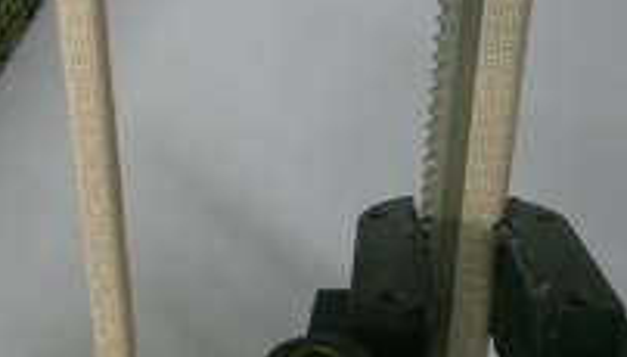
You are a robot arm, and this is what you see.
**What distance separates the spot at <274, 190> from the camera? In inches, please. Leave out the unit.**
9.4

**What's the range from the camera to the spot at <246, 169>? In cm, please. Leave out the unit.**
24.6

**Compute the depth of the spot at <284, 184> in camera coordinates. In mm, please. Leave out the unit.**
237

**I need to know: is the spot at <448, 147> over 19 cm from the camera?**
no

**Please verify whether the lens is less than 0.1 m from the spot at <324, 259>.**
no

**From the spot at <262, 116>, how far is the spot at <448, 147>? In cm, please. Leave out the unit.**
16.7

